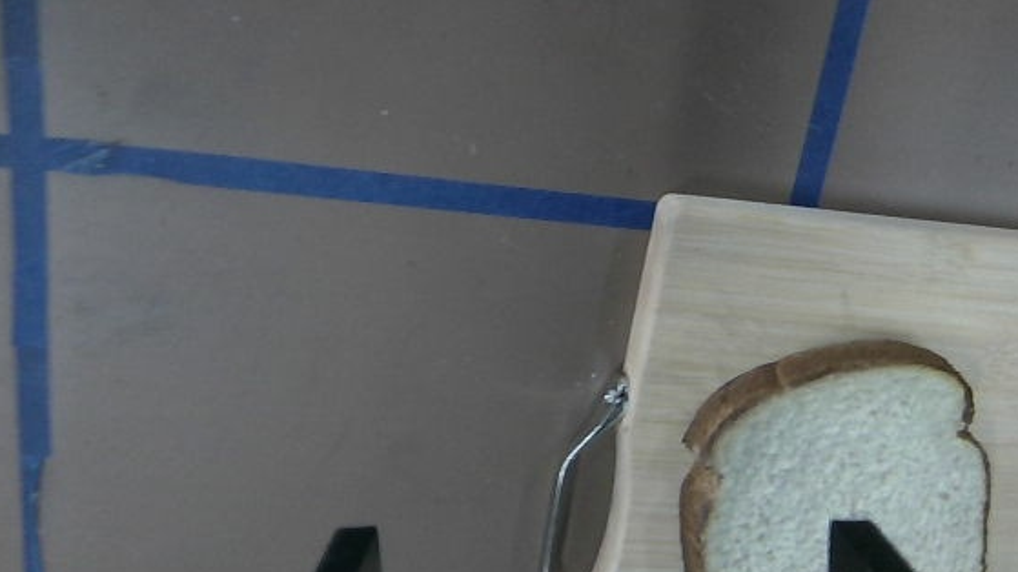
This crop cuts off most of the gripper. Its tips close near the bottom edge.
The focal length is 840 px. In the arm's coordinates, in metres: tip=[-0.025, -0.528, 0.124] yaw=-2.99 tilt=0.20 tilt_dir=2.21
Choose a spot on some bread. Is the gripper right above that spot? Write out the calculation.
Bread: at (834, 432)
Spot straight below the gripper: (538, 325)
Error right in the image ≈ 0.094 m
Error up in the image ≈ -0.035 m
Image right, in the arm's axes = (cos(yaw), sin(yaw)) = (cos(-2.99), sin(-2.99)) = (-0.989, -0.151)
Image up, in the arm's axes = (-sin(yaw), cos(yaw)) = (0.151, -0.989)
Move = error right * image right + error up * image up = 0.094 * (-0.989, -0.151) + (-0.035) * (0.151, -0.989) = (-0.098, 0.020) m
New position = tip + move = (-0.025, -0.528) + (-0.098, 0.020) = (-0.123, -0.508) m
Length of the move = sqrt((-0.098)^2 + 0.020^2) = 0.100 m
Lined up (within 0.02 m)? 0.100 >= 0.02, so no
